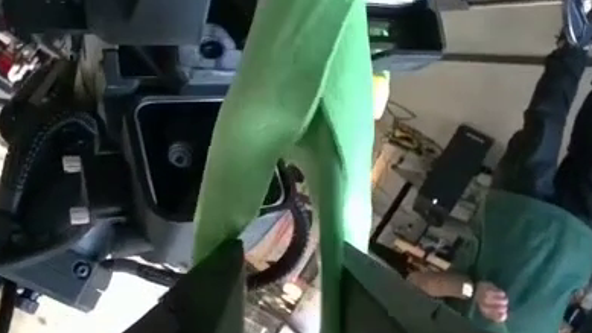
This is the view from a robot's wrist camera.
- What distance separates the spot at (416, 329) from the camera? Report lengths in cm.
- 6.8 centimetres
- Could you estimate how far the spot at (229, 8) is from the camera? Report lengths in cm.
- 14.8 centimetres
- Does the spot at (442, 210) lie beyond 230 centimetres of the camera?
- yes
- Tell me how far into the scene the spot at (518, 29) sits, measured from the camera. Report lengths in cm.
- 233.3 centimetres
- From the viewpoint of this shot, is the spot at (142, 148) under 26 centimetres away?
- yes
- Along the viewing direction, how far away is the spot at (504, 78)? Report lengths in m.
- 2.765 metres
